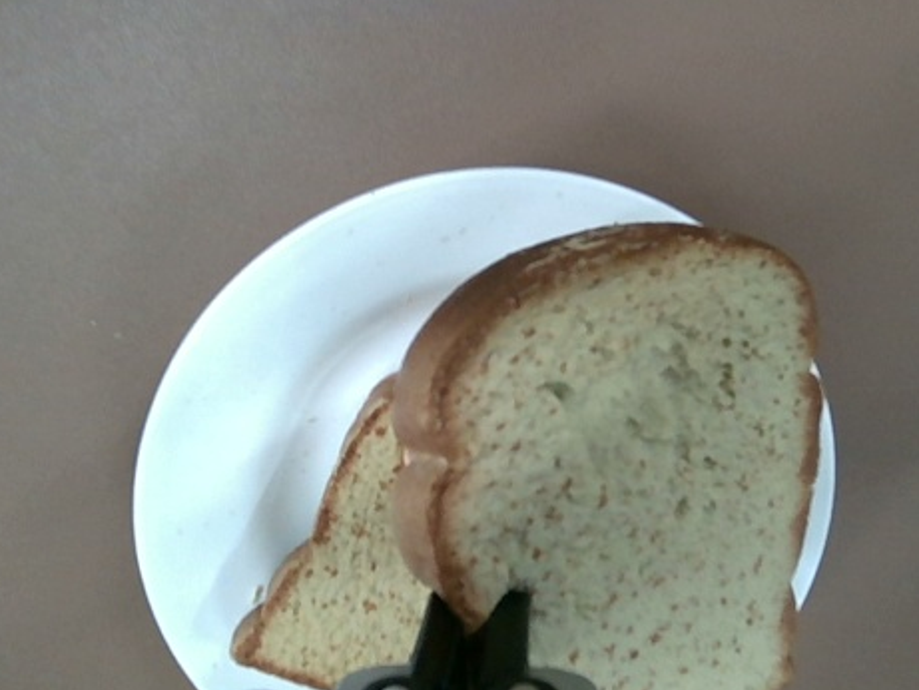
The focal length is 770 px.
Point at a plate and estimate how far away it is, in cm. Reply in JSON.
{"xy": [272, 417], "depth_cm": 24.5}
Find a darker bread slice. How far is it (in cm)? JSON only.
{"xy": [353, 575], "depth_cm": 25.2}
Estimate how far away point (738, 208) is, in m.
0.265
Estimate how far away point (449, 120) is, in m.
0.242
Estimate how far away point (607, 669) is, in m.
0.162
